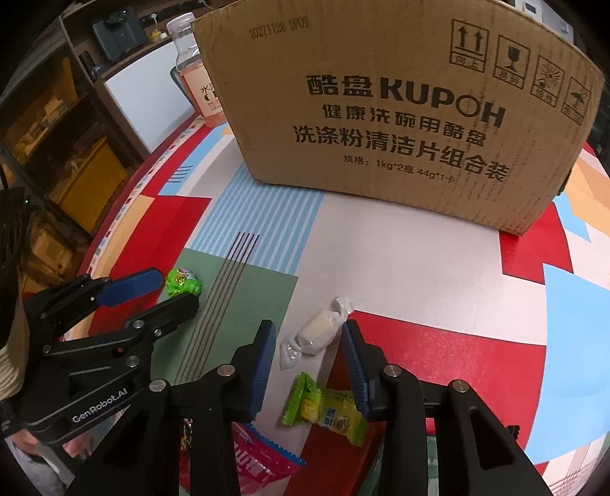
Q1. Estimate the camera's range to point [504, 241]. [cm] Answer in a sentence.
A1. Point [504, 241] is at a depth of 13.2 cm.

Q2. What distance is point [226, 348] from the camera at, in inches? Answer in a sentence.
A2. Along the camera's viewing axis, point [226, 348] is 5.4 in out.

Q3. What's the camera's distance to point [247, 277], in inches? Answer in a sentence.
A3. In this image, the depth of point [247, 277] is roughly 6.2 in.

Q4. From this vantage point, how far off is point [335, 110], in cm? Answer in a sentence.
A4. The estimated depth of point [335, 110] from the camera is 10.8 cm.

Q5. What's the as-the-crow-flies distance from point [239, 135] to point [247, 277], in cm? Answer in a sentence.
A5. The straight-line distance between point [239, 135] and point [247, 277] is 10.2 cm.

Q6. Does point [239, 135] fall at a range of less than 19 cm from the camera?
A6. Yes

